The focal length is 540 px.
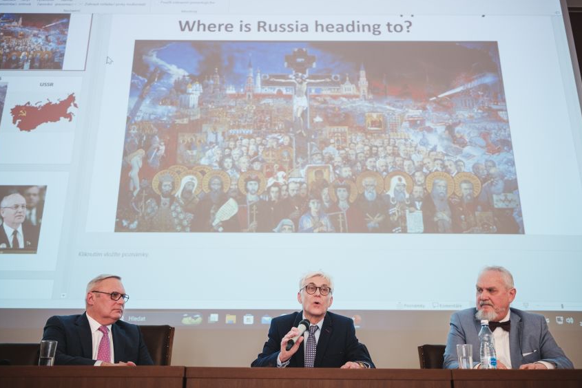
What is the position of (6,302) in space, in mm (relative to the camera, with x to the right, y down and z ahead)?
(-1706, 651, 3252)

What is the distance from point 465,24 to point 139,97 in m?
2.36

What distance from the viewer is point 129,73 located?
3.74 meters

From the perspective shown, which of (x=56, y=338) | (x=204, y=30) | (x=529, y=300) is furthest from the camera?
(x=204, y=30)

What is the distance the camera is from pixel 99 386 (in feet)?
5.88

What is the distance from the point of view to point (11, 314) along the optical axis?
324 centimetres

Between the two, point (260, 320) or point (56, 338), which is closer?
point (56, 338)

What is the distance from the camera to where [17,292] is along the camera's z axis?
3.28 metres

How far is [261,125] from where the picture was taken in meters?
3.62

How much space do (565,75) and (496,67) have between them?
1.53ft

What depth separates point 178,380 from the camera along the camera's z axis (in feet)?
5.91

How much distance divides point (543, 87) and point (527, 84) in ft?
0.34

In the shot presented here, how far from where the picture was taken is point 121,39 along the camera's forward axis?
151 inches

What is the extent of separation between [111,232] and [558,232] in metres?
2.78

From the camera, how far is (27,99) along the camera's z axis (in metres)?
3.66

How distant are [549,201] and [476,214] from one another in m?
0.47

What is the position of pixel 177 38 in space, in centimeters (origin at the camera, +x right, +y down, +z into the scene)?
(-80, -110, 384)

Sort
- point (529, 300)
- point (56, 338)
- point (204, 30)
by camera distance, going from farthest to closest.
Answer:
point (204, 30), point (529, 300), point (56, 338)

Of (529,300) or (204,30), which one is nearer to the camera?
(529,300)

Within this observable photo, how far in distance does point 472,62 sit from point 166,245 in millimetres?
2423

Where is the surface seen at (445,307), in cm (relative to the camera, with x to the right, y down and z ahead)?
(93, 68, 325)

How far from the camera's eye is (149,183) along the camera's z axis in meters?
3.48
